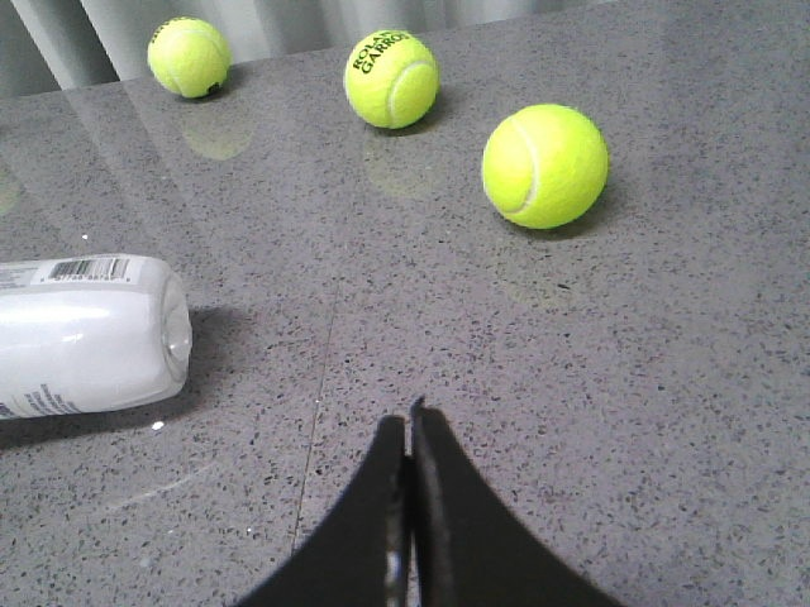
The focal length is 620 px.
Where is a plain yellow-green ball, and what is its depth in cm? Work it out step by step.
Location: (547, 161)
Opposite edges: (482, 166), (608, 166)
Size in the image = 608 - 482 = 126 px
Physical size ~ 6.6 cm
Distance = focal length * physical size / size in the image = 620 * 6.6 / 126 = 32.5 cm
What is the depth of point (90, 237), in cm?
43.3
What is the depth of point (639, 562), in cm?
22.2
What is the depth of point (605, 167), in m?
0.334
